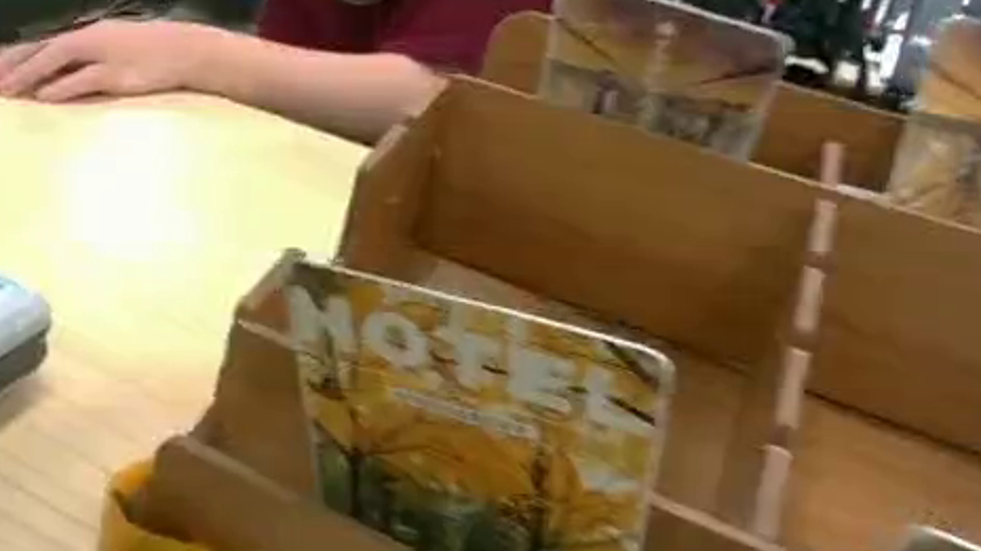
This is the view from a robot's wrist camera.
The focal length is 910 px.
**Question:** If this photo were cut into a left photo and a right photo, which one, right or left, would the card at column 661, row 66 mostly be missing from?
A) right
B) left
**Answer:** B) left

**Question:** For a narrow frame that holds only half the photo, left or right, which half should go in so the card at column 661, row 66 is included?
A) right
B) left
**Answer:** A) right

